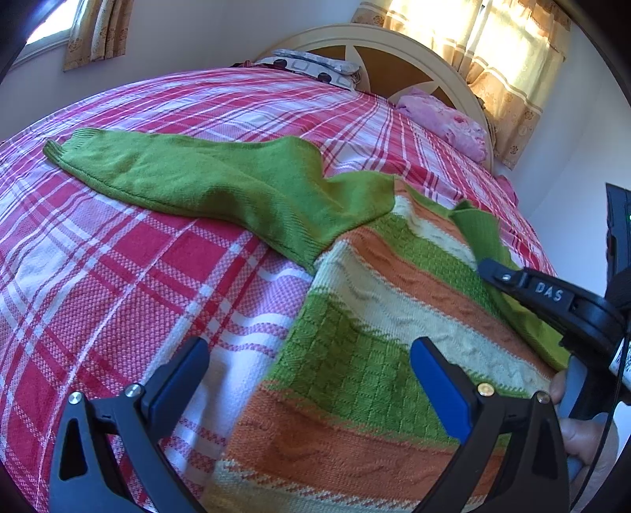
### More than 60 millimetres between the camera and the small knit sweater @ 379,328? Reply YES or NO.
YES.

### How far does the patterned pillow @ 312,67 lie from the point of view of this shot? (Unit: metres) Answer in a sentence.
Looking through the camera, the patterned pillow @ 312,67 is about 0.911 metres away.

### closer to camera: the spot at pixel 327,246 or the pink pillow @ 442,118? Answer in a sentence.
Looking at the spot at pixel 327,246 and the pink pillow @ 442,118, the camera sits closer to the spot at pixel 327,246.

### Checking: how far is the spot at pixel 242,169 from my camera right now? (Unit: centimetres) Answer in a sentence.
Seen from the camera, the spot at pixel 242,169 lies at a depth of 17.9 centimetres.

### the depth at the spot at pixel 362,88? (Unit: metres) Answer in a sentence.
From the viewpoint of this photo, the spot at pixel 362,88 is 1.126 metres away.

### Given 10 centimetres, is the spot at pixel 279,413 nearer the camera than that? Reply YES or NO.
YES.

